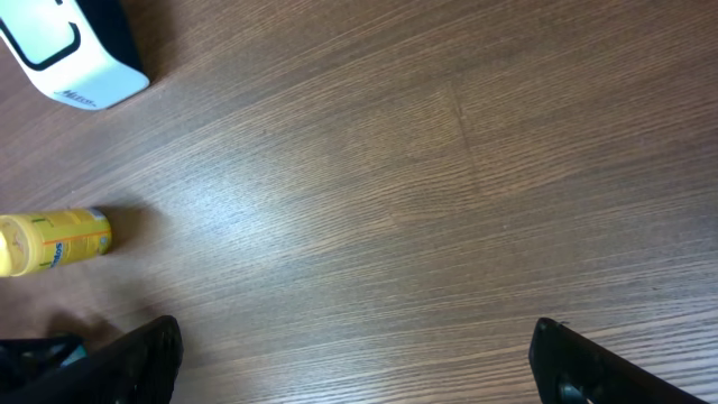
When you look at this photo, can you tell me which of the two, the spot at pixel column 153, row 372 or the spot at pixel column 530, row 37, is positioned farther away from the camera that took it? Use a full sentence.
Seen from the camera, of the spot at pixel column 153, row 372 and the spot at pixel column 530, row 37 the further one is the spot at pixel column 530, row 37.

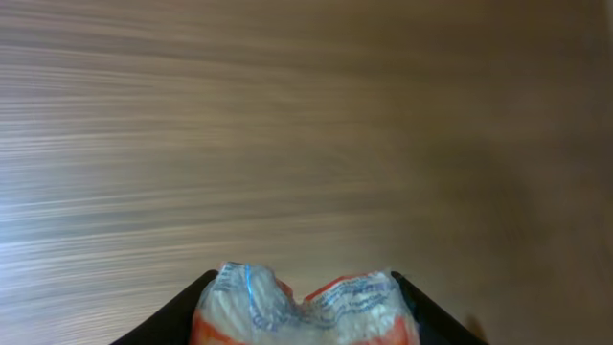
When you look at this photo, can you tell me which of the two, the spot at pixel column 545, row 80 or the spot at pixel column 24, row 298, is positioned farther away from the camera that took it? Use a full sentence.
Seen from the camera, of the spot at pixel column 545, row 80 and the spot at pixel column 24, row 298 the further one is the spot at pixel column 545, row 80.

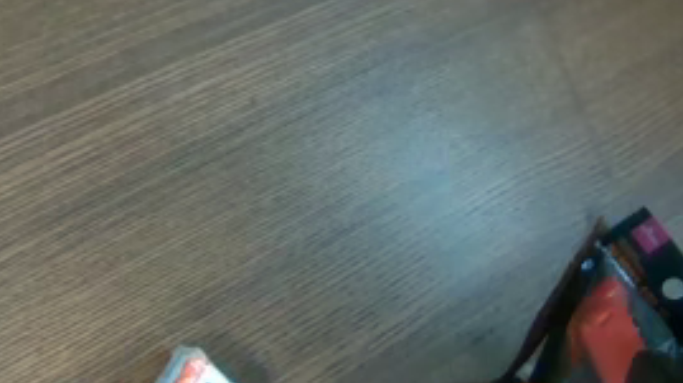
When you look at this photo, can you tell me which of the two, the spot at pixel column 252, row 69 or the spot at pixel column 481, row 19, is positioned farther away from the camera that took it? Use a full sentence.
Seen from the camera, of the spot at pixel column 252, row 69 and the spot at pixel column 481, row 19 the further one is the spot at pixel column 481, row 19.

